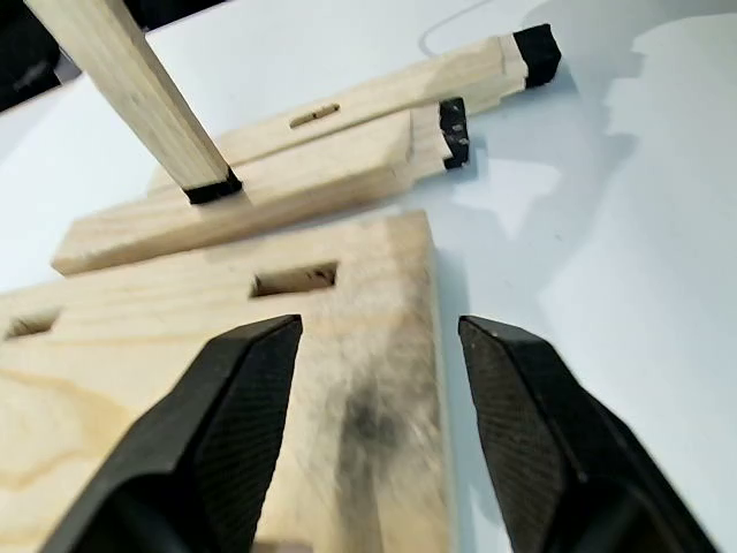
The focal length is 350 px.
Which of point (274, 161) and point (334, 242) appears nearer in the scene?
point (334, 242)

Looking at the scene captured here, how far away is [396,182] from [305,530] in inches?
5.73

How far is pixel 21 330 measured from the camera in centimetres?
16.5

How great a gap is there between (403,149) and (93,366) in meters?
0.159

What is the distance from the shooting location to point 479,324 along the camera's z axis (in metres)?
0.086

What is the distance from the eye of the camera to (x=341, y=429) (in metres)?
0.096

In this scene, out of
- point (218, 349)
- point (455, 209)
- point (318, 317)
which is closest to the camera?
point (218, 349)

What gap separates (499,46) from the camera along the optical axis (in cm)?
19.0

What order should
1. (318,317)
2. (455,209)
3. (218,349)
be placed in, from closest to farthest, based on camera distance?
(218,349) < (318,317) < (455,209)

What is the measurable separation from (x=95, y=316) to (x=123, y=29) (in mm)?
111

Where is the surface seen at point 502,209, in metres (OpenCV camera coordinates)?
(0.055, -0.040, 0.151)

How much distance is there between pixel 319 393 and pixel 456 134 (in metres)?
0.139

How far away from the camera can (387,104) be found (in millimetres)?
192

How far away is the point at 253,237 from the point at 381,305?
10.1cm

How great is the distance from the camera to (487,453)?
0.083m

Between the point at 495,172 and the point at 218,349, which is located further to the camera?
the point at 495,172

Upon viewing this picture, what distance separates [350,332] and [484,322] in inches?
1.81

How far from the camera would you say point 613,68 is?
179 mm

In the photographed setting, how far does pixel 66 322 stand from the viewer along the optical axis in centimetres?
15.2

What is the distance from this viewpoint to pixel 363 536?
8.4 cm

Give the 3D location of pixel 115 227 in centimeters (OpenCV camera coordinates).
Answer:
(-14.5, -4.1, 19.5)

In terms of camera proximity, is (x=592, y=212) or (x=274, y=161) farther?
(x=274, y=161)

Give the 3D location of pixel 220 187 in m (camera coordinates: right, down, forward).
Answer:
(-0.080, -0.059, 0.179)
